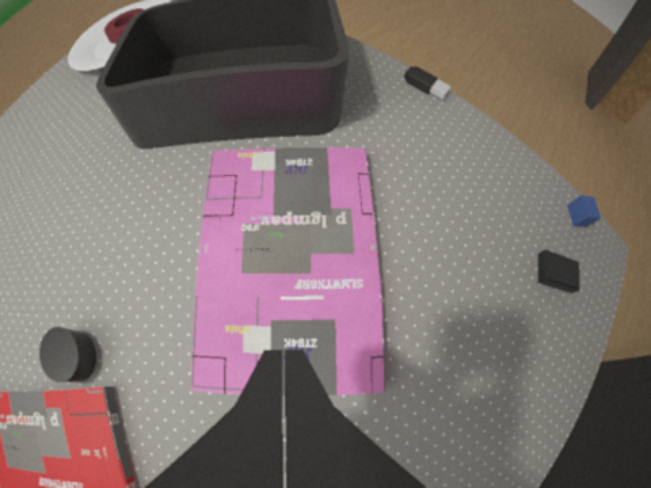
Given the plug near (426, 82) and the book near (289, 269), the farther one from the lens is the plug.
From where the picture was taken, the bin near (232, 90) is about 19.9cm away.
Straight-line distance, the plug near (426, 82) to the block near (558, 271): 20.7cm.
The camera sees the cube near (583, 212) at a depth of 23.3cm.
